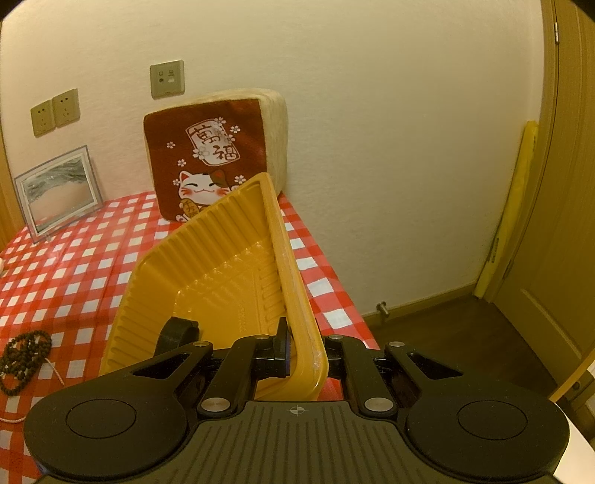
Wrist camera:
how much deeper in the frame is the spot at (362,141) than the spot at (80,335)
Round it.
Close to 47 cm.
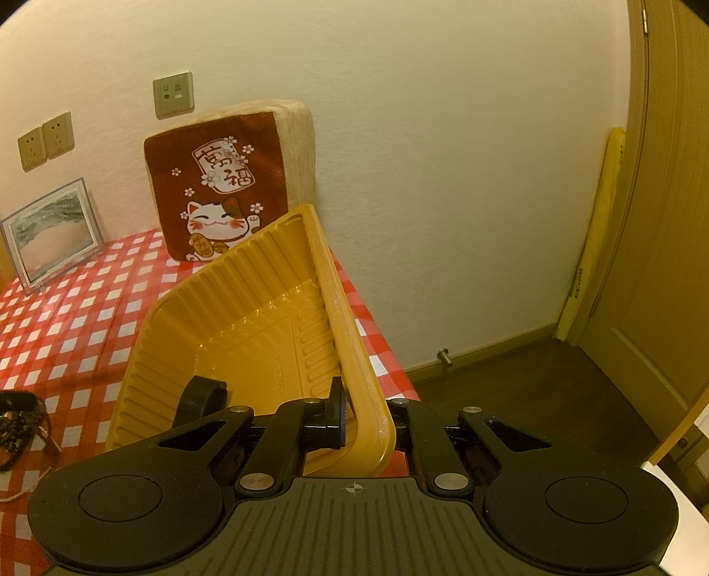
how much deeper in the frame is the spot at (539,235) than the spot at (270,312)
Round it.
Close to 73 cm.
